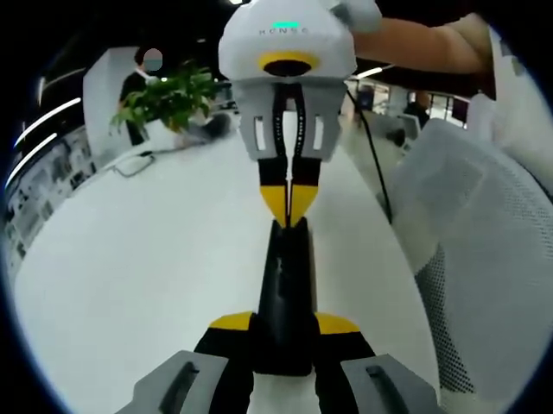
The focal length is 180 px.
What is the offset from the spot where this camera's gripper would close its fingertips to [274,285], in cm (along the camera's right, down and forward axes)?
(-0.6, -0.4, 0.7)

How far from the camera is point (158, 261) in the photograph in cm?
15.9

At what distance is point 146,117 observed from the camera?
361mm

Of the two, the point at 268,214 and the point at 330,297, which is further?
the point at 268,214

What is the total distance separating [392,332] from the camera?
0.105 metres

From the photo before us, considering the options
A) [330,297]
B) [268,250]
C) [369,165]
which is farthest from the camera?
[369,165]

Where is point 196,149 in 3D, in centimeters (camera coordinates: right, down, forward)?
(-27.5, -22.7, 48.2)

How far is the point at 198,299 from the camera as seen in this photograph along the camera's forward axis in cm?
13.2

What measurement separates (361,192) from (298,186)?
0.529ft

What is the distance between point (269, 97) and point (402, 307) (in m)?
0.196

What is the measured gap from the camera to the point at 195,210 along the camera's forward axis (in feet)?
0.753

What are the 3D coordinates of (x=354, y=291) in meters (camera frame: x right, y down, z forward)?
(0.057, 0.057, 0.138)

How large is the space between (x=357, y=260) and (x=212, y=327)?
0.137 m

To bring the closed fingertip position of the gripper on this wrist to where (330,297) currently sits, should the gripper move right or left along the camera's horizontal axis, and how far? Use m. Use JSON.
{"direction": "right", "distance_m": 0.038}

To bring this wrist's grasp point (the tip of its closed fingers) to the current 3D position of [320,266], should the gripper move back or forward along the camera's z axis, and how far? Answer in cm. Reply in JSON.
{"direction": "forward", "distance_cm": 3.6}

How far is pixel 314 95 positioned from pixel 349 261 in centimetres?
14.5

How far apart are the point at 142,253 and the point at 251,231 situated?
139 mm

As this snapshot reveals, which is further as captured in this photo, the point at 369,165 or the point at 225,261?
the point at 369,165

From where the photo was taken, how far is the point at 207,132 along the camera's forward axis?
51.5 cm

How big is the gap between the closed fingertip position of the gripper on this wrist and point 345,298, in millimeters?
52

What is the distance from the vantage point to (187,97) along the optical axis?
40.4cm

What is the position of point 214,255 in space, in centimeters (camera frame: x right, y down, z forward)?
(-7.1, 3.2, 17.0)

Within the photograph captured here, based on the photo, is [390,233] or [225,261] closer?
[225,261]

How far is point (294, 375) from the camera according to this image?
0.259ft

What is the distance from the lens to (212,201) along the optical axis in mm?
246

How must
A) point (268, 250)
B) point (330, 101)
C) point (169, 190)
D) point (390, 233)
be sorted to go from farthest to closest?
point (169, 190), point (390, 233), point (268, 250), point (330, 101)

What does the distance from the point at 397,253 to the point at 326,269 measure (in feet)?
0.274
